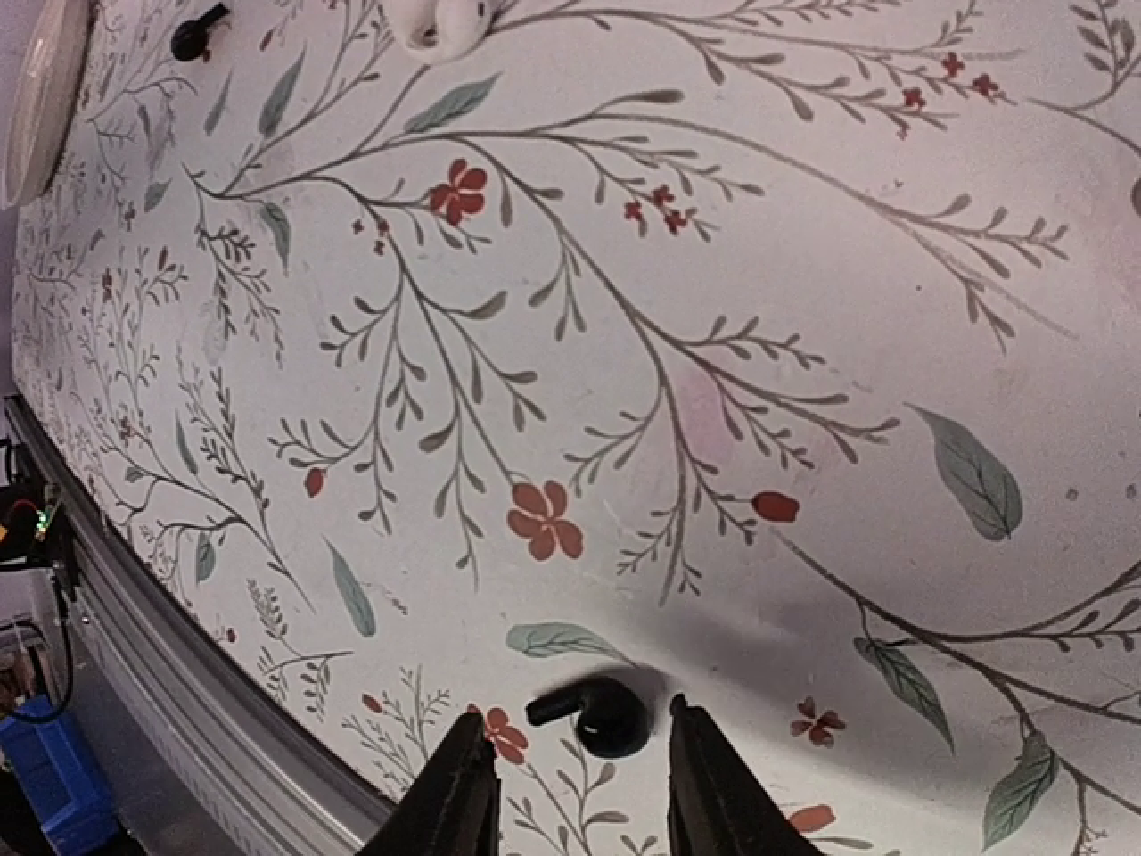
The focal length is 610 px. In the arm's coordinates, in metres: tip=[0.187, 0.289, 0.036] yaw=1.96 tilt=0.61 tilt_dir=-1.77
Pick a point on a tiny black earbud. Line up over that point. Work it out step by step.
Tiny black earbud: pixel (612, 726)
Where the gripper would land: (649, 664)
Error right in the image ~ -0.005 m
Error up in the image ~ -0.013 m
Image right, in the arm's axes = (cos(yaw), sin(yaw)) = (cos(1.96), sin(1.96)) = (-0.379, 0.925)
Image up, in the arm's axes = (-sin(yaw), cos(yaw)) = (-0.925, -0.379)
Move = error right * image right + error up * image up = -0.005 * (-0.379, 0.925) + (-0.013) * (-0.925, -0.379) = (0.014, 0.000) m
Target = tip + move = (0.187, 0.289) + (0.014, 0.000) = (0.201, 0.289) m
Distance to move = sqrt(0.014**2 + 0.000**2) = 0.014 m
Lined up already (within 0.02 m)? 0.014 < 0.02, so yes
